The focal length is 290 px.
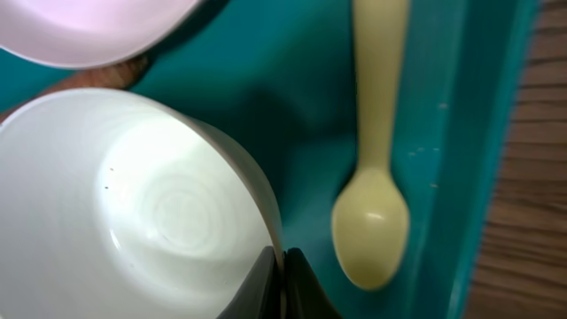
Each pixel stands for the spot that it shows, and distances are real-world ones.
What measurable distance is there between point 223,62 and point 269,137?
40 mm

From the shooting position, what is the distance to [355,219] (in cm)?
12.6

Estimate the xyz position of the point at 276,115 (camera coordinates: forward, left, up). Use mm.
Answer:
(131, 2, 19)

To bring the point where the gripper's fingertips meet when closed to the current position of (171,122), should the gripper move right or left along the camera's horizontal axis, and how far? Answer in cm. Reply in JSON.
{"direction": "left", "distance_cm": 4.4}

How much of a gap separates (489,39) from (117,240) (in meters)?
0.171

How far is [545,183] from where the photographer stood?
11.7 centimetres

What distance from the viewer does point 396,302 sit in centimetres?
14.5

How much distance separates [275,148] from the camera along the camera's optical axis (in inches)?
5.33

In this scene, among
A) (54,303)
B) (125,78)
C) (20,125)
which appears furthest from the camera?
(125,78)

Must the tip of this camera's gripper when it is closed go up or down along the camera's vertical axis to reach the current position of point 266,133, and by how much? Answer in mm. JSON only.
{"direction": "up", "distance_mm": 46}

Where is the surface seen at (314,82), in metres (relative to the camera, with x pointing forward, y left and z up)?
(0.123, -0.014, 0.032)

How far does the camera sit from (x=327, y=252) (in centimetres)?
14.5

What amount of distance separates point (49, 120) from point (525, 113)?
177 millimetres

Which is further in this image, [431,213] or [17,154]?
[431,213]

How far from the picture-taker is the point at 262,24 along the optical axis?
12.1 centimetres

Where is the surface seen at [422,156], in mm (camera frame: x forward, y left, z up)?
(122, -60, 1)

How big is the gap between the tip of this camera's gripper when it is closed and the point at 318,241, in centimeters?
5.3

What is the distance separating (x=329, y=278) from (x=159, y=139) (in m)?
0.108

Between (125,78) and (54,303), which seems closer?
(54,303)

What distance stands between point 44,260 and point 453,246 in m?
0.170

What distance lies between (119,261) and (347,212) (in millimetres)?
107

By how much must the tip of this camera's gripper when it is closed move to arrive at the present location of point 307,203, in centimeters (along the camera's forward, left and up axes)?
(4.5, -1.3, 1.3)

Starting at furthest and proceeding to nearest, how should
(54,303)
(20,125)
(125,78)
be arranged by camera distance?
1. (125,78)
2. (54,303)
3. (20,125)

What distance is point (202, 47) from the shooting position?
13.0 centimetres

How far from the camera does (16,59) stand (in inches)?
6.14

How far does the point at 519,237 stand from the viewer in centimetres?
12.5
